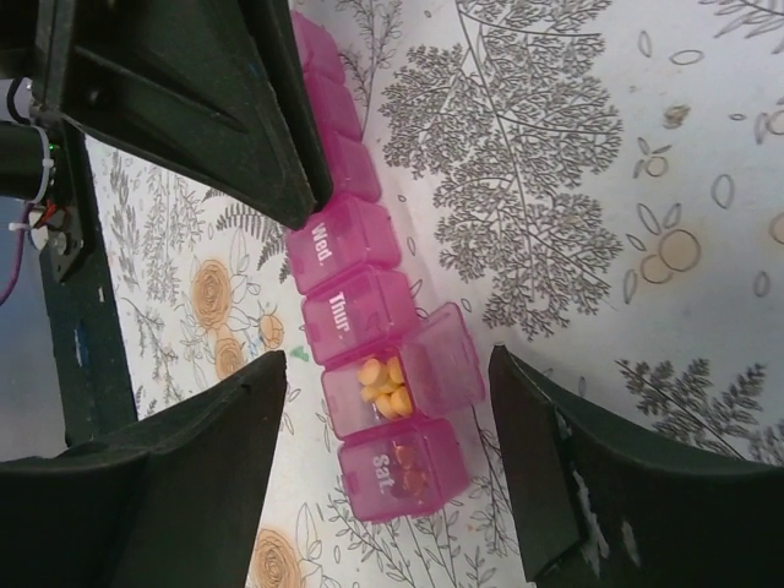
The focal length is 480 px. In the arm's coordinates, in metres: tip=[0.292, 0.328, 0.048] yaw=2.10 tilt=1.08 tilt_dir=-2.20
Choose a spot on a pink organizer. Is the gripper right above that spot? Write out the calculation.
Pink organizer: at (349, 235)
Spot straight below the gripper: (424, 358)
Offset right in the image ≈ -0.024 m
Offset up in the image ≈ 0.044 m
Image right, in the arm's axes = (cos(yaw), sin(yaw)) = (cos(2.10), sin(2.10)) = (-0.505, 0.863)
Image up, in the arm's axes = (-sin(yaw), cos(yaw)) = (-0.863, -0.505)
Move = offset right × image right + offset up × image up = -0.024 × (-0.505, 0.863) + 0.044 × (-0.863, -0.505) = (-0.026, -0.043) m
Target = tip + move = (0.292, 0.328) + (-0.026, -0.043) = (0.266, 0.285) m
Length of the move = √((-0.026)² + (-0.043)²) = 0.050 m
Lined up (within 0.02 m)? 0.050 ≥ 0.02, so no
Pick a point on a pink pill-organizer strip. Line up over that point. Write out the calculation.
Pink pill-organizer strip: at (401, 464)
Spot straight below the gripper: (424, 358)
Offset right in the image ≈ -0.004 m
Offset up in the image ≈ -0.034 m
Image right, in the arm's axes = (cos(yaw), sin(yaw)) = (cos(2.10), sin(2.10)) = (-0.505, 0.863)
Image up, in the arm's axes = (-sin(yaw), cos(yaw)) = (-0.863, -0.505)
Move = offset right × image right + offset up × image up = -0.004 × (-0.505, 0.863) + (-0.034) × (-0.863, -0.505) = (0.031, 0.014) m
Target = tip + move = (0.292, 0.328) + (0.031, 0.014) = (0.323, 0.342) m
Length of the move = √(0.031² + 0.014²) = 0.034 m
Lined up before moving (within 0.02 m)? 0.034 ≥ 0.02, so no
